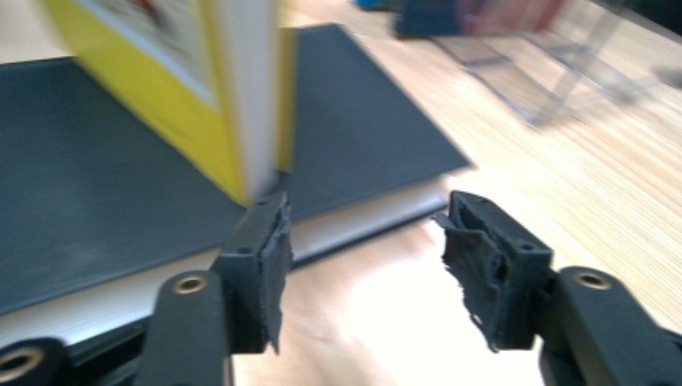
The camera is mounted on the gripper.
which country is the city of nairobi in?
kenya
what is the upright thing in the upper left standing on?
a dark book lying flat
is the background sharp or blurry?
blurry
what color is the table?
light wood brown
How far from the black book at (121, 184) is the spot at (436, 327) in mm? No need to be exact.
140 millimeters
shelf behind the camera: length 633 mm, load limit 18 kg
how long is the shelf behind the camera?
633 mm
